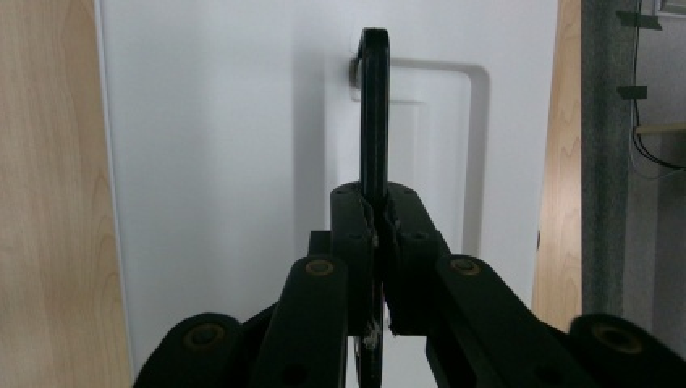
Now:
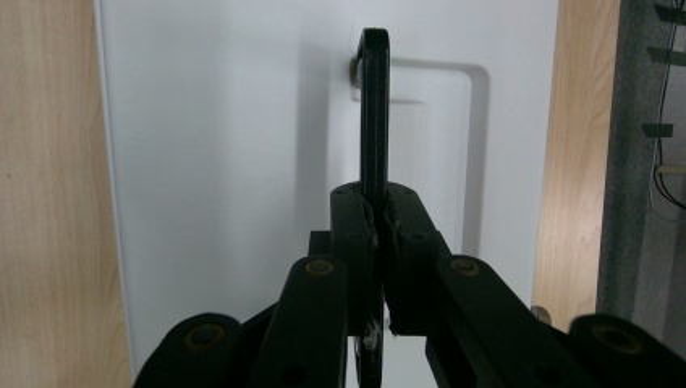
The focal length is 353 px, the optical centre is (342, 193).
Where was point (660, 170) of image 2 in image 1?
[638, 131]
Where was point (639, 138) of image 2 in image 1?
[616, 100]
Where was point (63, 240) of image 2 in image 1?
[41, 148]
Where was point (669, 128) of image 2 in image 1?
[643, 90]
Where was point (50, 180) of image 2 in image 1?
[23, 86]
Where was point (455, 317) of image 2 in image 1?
on the gripper
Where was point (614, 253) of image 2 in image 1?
[600, 214]
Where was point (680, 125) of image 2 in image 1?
[654, 86]
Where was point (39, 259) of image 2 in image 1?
[17, 169]
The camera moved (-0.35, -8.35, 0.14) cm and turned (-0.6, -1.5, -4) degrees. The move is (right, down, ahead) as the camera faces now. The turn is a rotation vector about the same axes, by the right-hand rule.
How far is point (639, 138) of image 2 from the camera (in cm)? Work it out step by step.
In image 1: (616, 100)
Lens distortion: small
Without the rotation = (616, 100) rotated by (0.6, 1.5, 4) degrees = (638, 114)
Disparity in y = 114 - 138 = -24 px
Pixels from centre = 114 - 193 = -79 px
Depth = (focal length * move down - pixels from centre * move ahead) / disparity = (353 * (-8.35) - (-79) * 0.14) / (-24) = (-2947.55 - (-11.06)) / (-24) = -2936.49 / (-24) = 122.4 cm
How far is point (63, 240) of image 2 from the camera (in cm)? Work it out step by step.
In image 1: (41, 148)
Lens distortion: small
Without the rotation = (41, 148) rotated by (0.6, 1.5, 4) degrees = (60, 125)
Disparity in y = 125 - 240 = -115 px
Pixels from centre = 125 - 193 = -68 px
Depth = (focal length * move down - pixels from centre * move ahead) / disparity = (353 * (-8.35) - (-68) * 0.14) / (-115) = (-2947.55 - (-9.52)) / (-115) = -2938.03 / (-115) = 25.5 cm
